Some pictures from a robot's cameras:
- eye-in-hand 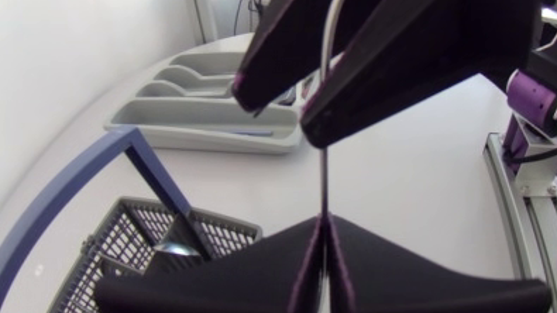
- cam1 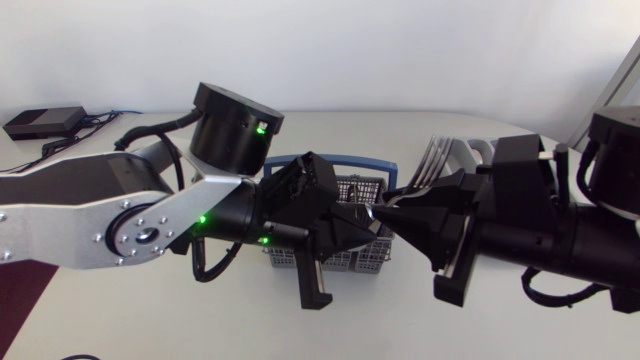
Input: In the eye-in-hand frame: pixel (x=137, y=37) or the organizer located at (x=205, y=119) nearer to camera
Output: organizer located at (x=205, y=119)
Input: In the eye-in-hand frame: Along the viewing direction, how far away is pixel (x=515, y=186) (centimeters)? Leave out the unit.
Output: 28.9
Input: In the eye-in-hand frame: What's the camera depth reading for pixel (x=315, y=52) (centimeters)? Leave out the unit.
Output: 10.6
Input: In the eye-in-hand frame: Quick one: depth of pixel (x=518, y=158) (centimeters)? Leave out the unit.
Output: 27.4
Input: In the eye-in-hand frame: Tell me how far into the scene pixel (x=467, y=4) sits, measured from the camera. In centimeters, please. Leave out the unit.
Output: 7.5
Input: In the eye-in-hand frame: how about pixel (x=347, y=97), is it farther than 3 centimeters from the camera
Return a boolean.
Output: true
